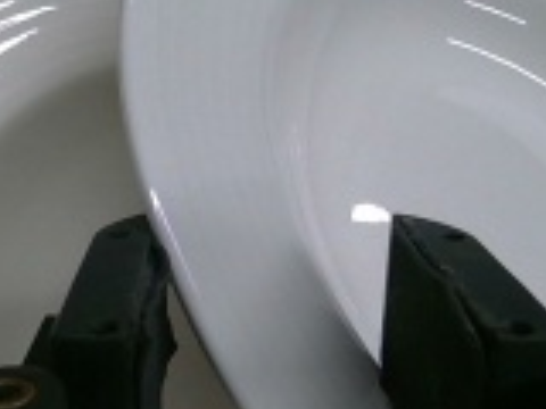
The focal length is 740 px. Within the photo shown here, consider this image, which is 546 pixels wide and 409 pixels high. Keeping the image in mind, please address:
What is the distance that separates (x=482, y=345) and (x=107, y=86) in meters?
0.110

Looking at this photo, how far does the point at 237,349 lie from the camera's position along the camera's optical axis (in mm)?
87

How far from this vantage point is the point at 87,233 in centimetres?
15.9

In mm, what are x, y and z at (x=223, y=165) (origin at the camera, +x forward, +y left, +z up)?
(99, 7, 5)

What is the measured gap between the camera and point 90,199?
16.0cm

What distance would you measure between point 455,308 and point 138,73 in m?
0.050

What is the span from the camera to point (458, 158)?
0.604ft

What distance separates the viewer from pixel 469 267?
0.279ft

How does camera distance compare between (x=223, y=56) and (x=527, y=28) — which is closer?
(x=223, y=56)

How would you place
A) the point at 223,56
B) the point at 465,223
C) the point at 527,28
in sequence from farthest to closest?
the point at 527,28 → the point at 465,223 → the point at 223,56

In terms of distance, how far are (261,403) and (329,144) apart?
0.086 meters

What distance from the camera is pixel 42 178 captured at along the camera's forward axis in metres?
0.149

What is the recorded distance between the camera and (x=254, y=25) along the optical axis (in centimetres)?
12.7

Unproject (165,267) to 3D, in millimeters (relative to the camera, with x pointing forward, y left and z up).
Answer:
(90, 13, -8)

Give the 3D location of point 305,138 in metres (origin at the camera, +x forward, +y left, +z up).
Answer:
(0.154, -0.006, 0.014)

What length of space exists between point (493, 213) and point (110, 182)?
0.298ft

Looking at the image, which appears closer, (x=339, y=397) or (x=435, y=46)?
(x=339, y=397)

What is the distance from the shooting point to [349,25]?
17.2cm

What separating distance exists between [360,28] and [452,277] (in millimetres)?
104

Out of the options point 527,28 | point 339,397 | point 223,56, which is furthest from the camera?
point 527,28

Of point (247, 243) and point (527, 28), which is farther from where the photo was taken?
point (527, 28)

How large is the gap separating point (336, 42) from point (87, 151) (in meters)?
0.061

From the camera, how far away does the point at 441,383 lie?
0.080m
